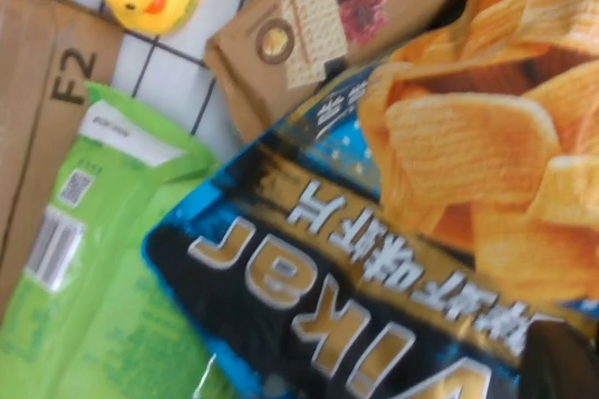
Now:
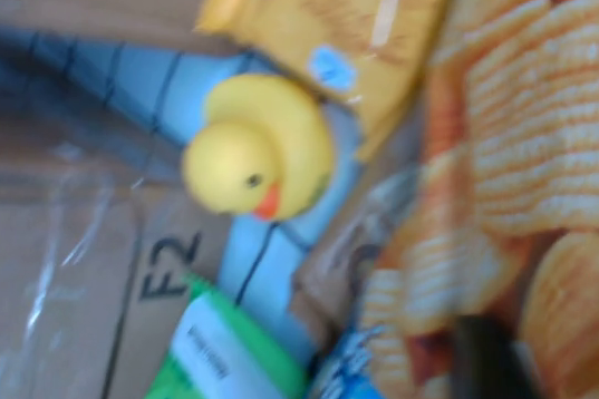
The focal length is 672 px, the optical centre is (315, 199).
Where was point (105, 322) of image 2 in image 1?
[28, 106]
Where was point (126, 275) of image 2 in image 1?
[44, 70]
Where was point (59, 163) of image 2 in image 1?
out of view
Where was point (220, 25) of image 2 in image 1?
out of view
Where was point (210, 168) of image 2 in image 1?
out of view
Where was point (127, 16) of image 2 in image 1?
out of view
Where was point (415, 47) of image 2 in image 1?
out of view
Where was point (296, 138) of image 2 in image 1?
out of view
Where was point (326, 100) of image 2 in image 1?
out of view
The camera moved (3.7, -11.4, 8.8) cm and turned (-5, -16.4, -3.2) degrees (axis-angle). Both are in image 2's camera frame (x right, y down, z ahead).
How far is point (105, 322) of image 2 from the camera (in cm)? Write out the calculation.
In image 1: (28, 106)
Lens distortion: small
With the camera's turn undone = (28, 106) rotated by (5, 16.4, 3.2) degrees = (240, 44)
Disparity in y = 44 - 322 = -278 px
Pixels from centre = 44 - 199 = -155 px
Depth = (focal length * move down - pixels from centre * move ahead) / disparity = (672 * (-11.4) - (-155) * 8.8) / (-278) = (-7660.8 - (-1364)) / (-278) = -6296.8 / (-278) = 22.7 cm
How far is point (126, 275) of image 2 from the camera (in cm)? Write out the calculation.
In image 1: (44, 70)
Lens distortion: small
With the camera's turn undone = (44, 70) rotated by (5, 16.4, 3.2) degrees = (255, 10)
Disparity in y = 10 - 275 = -265 px
Pixels from centre = 10 - 199 = -189 px
Depth = (focal length * move down - pixels from centre * move ahead) / disparity = (672 * (-11.4) - (-189) * 8.8) / (-265) = (-7660.8 - (-1663.2)) / (-265) = -5997.6 / (-265) = 22.6 cm
